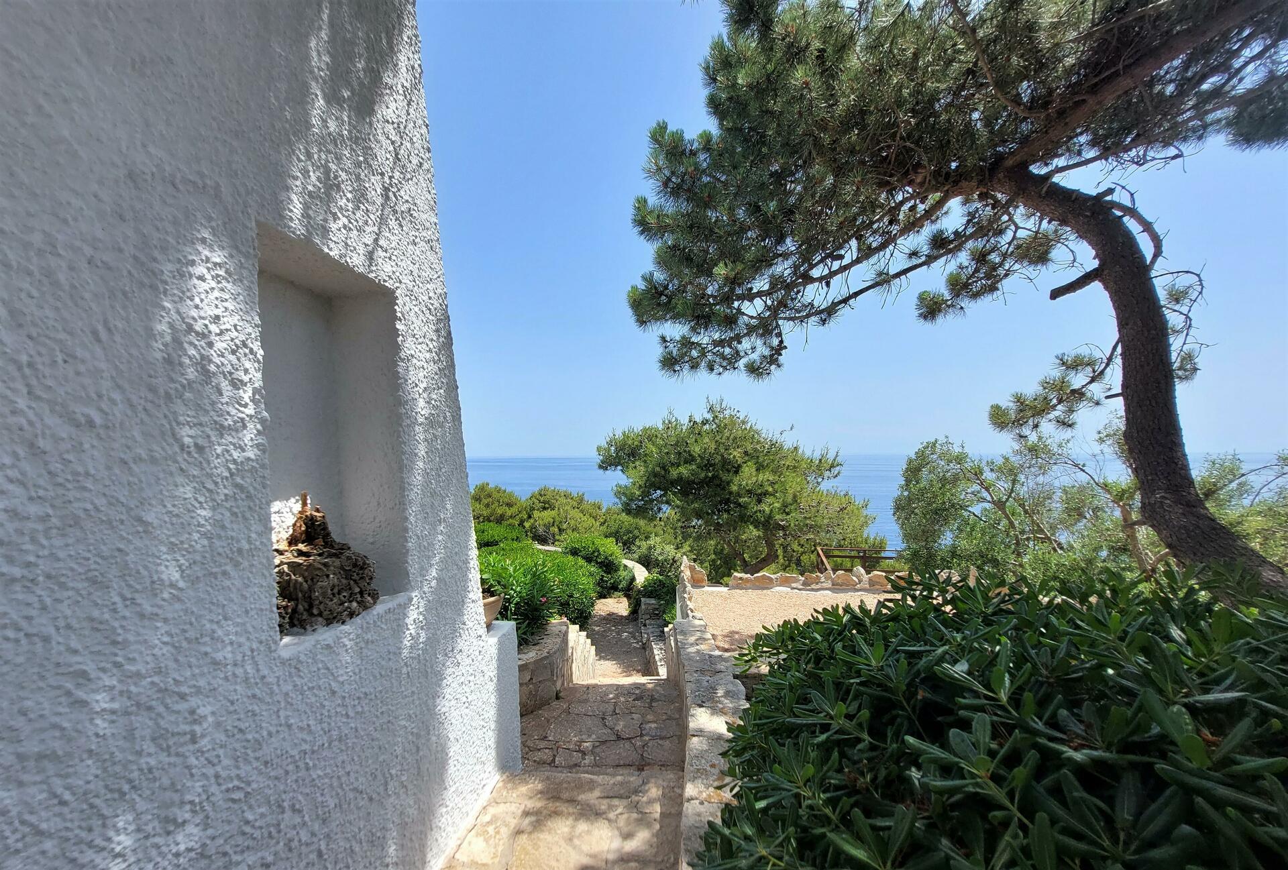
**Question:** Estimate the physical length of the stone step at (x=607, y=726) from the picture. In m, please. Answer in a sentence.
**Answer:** The true length of the stone step at (x=607, y=726), not its pixel size, is 1.100 m.

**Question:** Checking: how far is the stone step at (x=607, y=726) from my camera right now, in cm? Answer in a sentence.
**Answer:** From where the picture was taken, the stone step at (x=607, y=726) is about 393.2 cm away.

